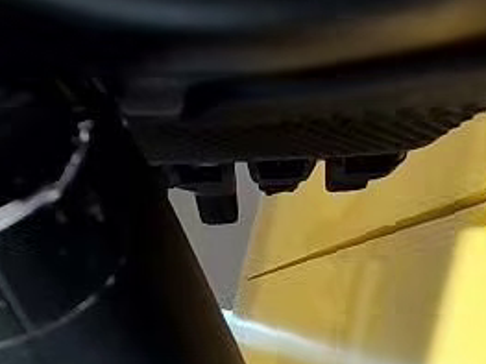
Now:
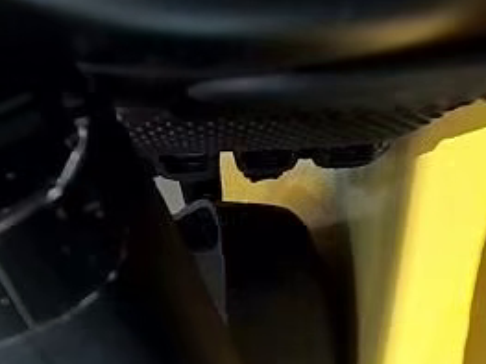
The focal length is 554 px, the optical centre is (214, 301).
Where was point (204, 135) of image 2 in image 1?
on the gripper
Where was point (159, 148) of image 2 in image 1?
on the gripper
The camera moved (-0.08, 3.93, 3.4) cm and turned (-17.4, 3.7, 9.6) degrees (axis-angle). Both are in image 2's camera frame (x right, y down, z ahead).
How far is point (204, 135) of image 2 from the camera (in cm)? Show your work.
Match in image 1: it moves with the camera, so can't triangulate
Estimated depth ≈ 7.4 cm
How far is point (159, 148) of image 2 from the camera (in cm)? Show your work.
Match in image 1: it moves with the camera, so can't triangulate
Estimated depth ≈ 8.2 cm
